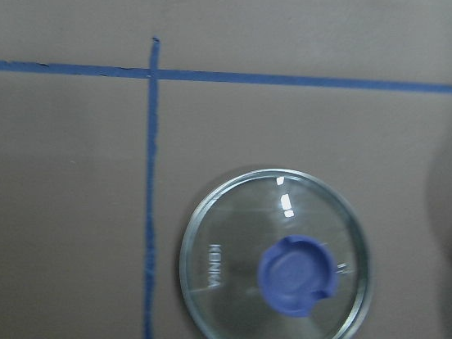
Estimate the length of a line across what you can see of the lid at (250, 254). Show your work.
True size ≈ 17.3 cm
Opposite edges: (181, 254), (367, 254)
Apparent size = 367 − 181 = 186 px
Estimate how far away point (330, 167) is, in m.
0.367
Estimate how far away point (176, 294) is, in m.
0.338
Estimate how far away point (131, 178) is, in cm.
34.9
